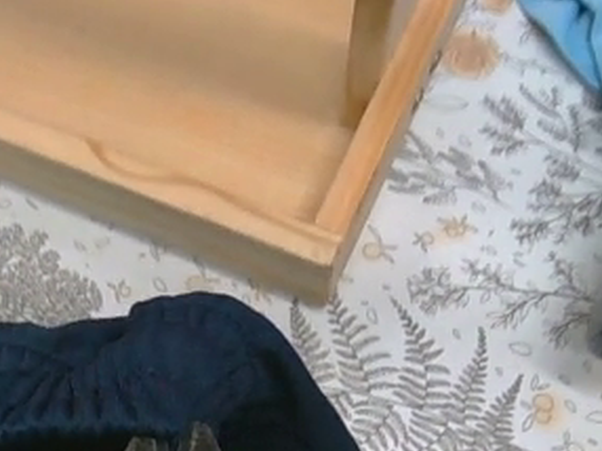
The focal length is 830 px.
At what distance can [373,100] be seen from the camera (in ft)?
1.285

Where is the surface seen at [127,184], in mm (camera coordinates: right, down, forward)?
(-79, -19, 373)

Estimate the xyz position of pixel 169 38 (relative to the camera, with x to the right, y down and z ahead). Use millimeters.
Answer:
(-73, -101, 463)

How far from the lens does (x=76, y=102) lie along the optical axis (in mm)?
446

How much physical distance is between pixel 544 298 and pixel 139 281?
19.4cm

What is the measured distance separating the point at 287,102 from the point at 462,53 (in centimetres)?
9.6

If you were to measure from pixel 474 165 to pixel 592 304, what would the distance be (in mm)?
89

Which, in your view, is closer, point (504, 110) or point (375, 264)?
point (375, 264)

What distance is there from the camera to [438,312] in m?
0.404

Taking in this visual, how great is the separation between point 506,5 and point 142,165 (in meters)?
0.225

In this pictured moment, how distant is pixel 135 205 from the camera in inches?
15.12

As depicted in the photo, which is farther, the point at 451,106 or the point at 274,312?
the point at 451,106

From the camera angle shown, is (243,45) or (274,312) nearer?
(274,312)

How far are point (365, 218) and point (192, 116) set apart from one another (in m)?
0.108

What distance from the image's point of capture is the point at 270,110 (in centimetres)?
44.4

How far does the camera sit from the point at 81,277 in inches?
16.05

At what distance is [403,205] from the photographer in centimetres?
42.8

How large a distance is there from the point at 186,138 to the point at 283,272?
10.0cm

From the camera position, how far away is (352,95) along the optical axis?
415 millimetres

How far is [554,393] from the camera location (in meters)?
0.389

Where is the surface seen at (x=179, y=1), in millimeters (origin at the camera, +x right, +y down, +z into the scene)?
(-68, -123, 473)
